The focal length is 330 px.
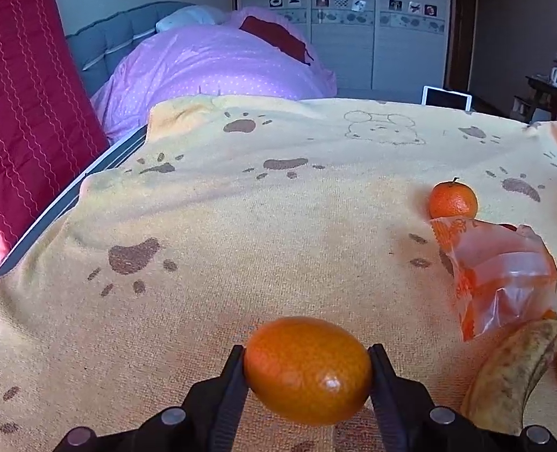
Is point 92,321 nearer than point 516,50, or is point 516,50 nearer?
point 92,321

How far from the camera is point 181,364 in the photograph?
155 millimetres

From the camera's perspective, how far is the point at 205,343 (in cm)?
16.5

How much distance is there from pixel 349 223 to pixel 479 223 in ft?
0.318

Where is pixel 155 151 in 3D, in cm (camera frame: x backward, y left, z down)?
(-38.9, 15.4, -9.6)

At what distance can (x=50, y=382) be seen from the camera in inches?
5.58

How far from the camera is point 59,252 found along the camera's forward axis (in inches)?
9.36

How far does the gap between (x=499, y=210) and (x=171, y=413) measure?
0.952 feet

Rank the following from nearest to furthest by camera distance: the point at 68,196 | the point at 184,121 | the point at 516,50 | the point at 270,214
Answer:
the point at 270,214 < the point at 68,196 < the point at 184,121 < the point at 516,50

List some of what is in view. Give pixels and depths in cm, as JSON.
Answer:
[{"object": "yellow paw-print towel", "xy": [257, 215], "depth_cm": 24.9}]

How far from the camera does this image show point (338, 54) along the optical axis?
3.327m

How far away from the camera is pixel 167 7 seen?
5.400ft

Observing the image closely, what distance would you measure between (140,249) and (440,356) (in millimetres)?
212

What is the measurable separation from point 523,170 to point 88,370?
441 millimetres

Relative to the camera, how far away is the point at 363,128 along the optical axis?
0.403m

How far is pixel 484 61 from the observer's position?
385.6 centimetres

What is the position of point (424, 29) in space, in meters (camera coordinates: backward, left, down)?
(-2.941, -1.525, -2.250)

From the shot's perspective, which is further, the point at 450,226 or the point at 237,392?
the point at 450,226
